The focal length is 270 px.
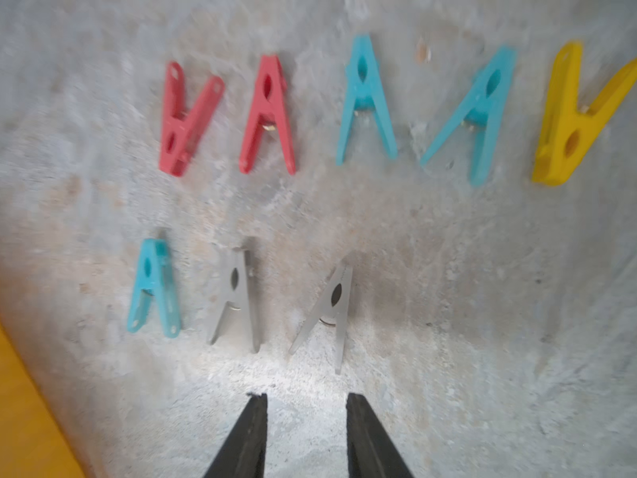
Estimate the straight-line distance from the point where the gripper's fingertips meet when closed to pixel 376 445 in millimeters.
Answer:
31

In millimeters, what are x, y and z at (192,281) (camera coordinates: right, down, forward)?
(-77, 24, 160)

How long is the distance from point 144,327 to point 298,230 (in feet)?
0.381

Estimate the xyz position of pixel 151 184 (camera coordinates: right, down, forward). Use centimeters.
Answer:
(-10.3, -3.1, 16.1)

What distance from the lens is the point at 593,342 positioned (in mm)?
134

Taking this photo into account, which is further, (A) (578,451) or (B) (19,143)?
(B) (19,143)

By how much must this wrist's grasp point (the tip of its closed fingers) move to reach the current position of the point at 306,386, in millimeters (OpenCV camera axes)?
(-4, 26, 61)

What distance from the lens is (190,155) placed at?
6.03 inches

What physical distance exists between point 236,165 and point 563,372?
198mm

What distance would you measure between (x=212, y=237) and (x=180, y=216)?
0.024m

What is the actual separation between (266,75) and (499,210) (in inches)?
5.23

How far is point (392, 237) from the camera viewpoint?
14.5 cm

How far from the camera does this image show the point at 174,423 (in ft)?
0.541

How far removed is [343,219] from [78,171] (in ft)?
0.563

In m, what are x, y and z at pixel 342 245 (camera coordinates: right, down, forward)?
(0.013, 0.004, 0.148)

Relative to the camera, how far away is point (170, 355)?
0.164 m

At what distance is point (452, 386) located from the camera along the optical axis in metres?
0.143

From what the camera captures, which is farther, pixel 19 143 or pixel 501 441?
pixel 19 143

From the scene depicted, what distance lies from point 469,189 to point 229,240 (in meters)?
0.132

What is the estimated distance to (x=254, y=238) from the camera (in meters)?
0.155

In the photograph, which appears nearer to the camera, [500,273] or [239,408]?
[500,273]

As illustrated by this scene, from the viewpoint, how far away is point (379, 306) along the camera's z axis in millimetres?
147

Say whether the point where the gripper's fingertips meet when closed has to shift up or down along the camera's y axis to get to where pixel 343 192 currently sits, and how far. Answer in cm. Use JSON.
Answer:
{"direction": "up", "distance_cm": 7.8}

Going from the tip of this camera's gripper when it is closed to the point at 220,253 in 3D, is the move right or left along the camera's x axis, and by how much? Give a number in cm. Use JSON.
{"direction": "left", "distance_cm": 5.5}

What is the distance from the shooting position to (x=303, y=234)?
0.151 metres
